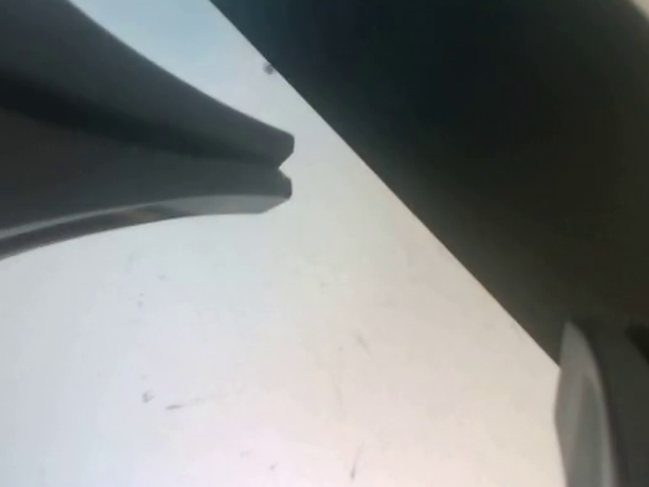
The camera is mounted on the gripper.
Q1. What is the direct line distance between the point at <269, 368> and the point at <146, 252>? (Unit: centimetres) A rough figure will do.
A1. 6 centimetres

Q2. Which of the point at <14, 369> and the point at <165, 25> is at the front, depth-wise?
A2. the point at <165, 25>

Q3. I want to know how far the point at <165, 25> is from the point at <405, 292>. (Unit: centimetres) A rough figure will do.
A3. 12 centimetres

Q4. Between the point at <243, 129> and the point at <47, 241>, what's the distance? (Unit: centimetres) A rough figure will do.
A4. 5 centimetres

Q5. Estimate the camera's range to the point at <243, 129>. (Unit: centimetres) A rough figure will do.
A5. 16 centimetres

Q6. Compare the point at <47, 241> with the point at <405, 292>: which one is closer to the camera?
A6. the point at <47, 241>

